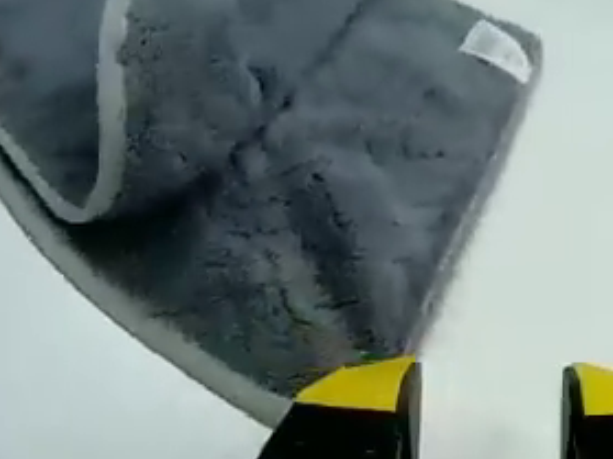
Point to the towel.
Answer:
(253, 157)

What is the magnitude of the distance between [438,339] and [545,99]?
0.193 m

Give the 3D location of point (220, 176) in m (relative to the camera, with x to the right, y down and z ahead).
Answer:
(-0.034, -0.019, 0.181)

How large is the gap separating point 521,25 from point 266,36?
0.233 m

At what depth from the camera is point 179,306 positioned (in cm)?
14.7

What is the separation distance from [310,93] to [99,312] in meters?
0.141

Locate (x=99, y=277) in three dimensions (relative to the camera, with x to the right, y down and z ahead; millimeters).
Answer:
(-73, 18, 150)

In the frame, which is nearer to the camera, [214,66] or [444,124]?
[214,66]

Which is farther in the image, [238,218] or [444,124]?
[444,124]

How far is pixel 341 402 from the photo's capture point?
0.094m

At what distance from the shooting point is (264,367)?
0.449 ft

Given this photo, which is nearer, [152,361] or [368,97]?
[152,361]

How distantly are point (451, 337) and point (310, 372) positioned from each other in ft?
0.163

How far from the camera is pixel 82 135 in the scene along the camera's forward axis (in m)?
0.182

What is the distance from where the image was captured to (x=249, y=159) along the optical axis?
188mm

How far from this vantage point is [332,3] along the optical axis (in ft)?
0.889

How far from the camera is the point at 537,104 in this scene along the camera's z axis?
252 millimetres

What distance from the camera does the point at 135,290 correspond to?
0.148 m
